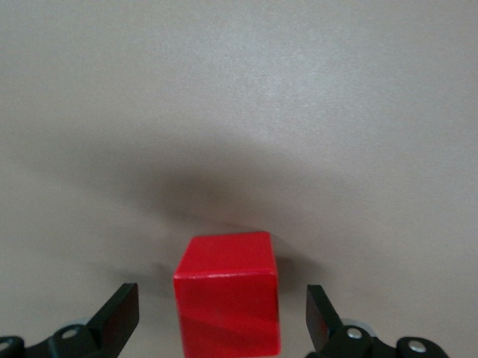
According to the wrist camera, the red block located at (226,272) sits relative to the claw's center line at 2.4 centimetres up.
